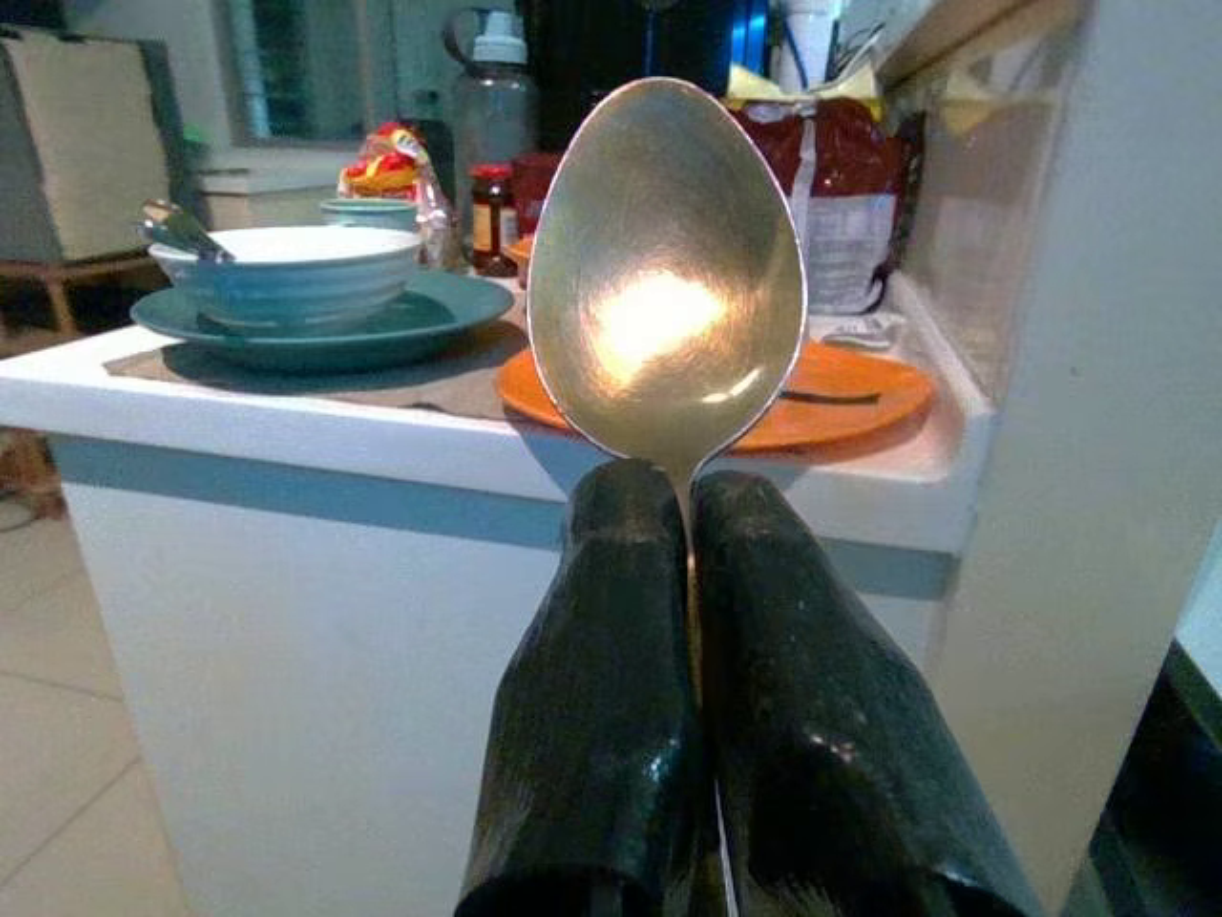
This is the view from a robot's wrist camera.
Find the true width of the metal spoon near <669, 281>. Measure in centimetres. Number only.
4.8
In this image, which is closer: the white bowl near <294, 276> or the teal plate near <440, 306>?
white bowl
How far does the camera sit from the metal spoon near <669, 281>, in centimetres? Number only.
12.5
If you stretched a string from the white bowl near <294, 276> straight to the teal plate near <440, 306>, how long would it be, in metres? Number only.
0.129
